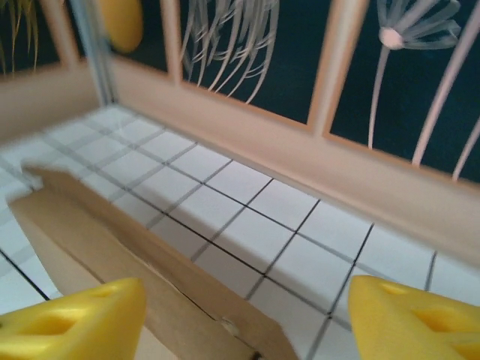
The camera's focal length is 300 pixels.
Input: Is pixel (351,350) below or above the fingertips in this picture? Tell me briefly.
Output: In the picture, pixel (351,350) is below the fingertips.
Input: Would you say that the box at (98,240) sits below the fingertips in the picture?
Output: No.
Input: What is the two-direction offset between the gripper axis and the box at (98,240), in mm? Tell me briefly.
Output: Move 127 mm left and 89 mm down.
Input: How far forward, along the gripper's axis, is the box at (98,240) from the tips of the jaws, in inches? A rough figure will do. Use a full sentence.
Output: The forward distance from the fingertips along the tool axis to the box at (98,240) is 6 in.
